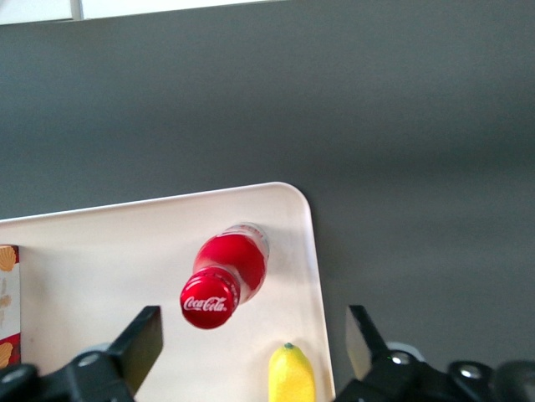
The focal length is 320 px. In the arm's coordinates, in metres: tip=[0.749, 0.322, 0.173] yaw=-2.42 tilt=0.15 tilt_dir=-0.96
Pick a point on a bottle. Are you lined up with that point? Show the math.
Bottle: at (224, 281)
Going straight down, the gripper lands at: (255, 288)
Error right in the picture ≈ -0.013 m
Error up in the picture ≈ 0.015 m
Picture right, in the arm's axes = (cos(yaw), sin(yaw)) = (cos(-2.42), sin(-2.42)) = (-0.751, -0.661)
Picture up, in the arm's axes = (-sin(yaw), cos(yaw)) = (0.661, -0.751)
Move = error right × picture right + error up × picture up = -0.013 × (-0.751, -0.661) + 0.015 × (0.661, -0.751) = (0.020, -0.003) m
Target = tip + move = (0.749, 0.322) + (0.020, -0.003) = (0.769, 0.319) m
Distance to move = √(0.020² + (-0.003)²) = 0.02022 m
Lined up (within 0.02 m)? 0.02022 ≥ 0.02, so no
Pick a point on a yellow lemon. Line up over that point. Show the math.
Yellow lemon: at (290, 375)
Going straight down, the gripper lands at: (255, 288)
Error right in the picture ≈ 0.026 m
Error up in the picture ≈ -0.105 m
Picture right, in the arm's axes = (cos(yaw), sin(yaw)) = (cos(-2.42), sin(-2.42)) = (-0.751, -0.661)
Picture up, in the arm's axes = (-sin(yaw), cos(yaw)) = (0.661, -0.751)
Move = error right × picture right + error up × picture up = 0.026 × (-0.751, -0.661) + (-0.105) × (0.661, -0.751) = (-0.089, 0.062) m
Target = tip + move = (0.749, 0.322) + (-0.089, 0.062) = (0.660, 0.384) m
Distance to move = √((-0.089)² + 0.062²) = 0.108 m
Lined up before moving (within 0.02 m)? 0.108 ≥ 0.02, so no
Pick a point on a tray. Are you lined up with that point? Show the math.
Tray: at (101, 252)
Going straight down, the gripper lands at: (255, 288)
Error right in the picture ≈ -0.168 m
Error up in the picture ≈ 0.008 m
Picture right, in the arm's axes = (cos(yaw), sin(yaw)) = (cos(-2.42), sin(-2.42)) = (-0.751, -0.661)
Picture up, in the arm's axes = (-sin(yaw), cos(yaw)) = (0.661, -0.751)
Move = error right × picture right + error up × picture up = -0.168 × (-0.751, -0.661) + 0.008 × (0.661, -0.751) = (0.131, 0.105) m
Target = tip + move = (0.749, 0.322) + (0.131, 0.105) = (0.880, 0.427) m
Distance to move = √(0.131² + 0.105²) = 0.168 m
Lined up (within 0.02 m)? 0.168 ≥ 0.02, so no
